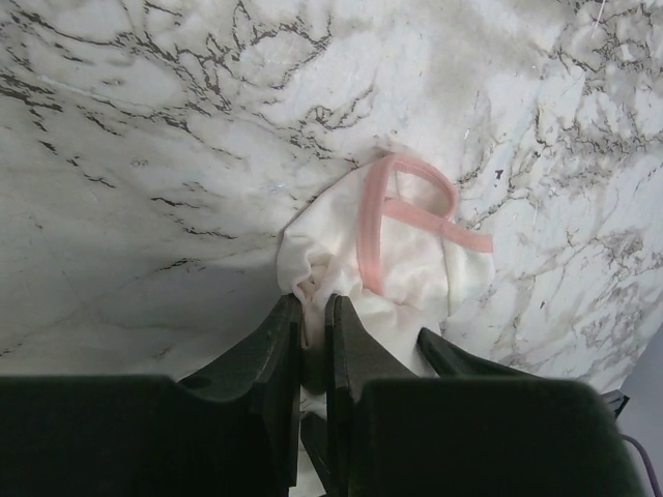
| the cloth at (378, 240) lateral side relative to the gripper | right |
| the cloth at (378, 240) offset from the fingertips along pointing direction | 2.7 cm |
